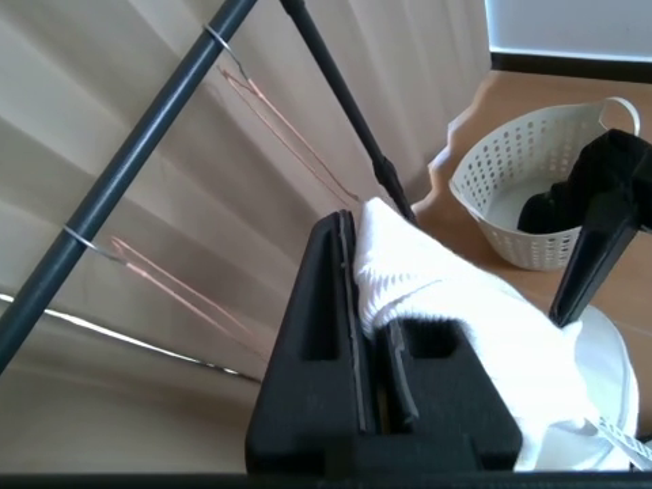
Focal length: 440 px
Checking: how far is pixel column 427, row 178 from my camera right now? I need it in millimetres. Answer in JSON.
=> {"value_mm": 1499}
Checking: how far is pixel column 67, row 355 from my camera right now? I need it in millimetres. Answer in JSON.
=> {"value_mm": 620}
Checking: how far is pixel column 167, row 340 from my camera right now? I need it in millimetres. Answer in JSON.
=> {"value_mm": 765}
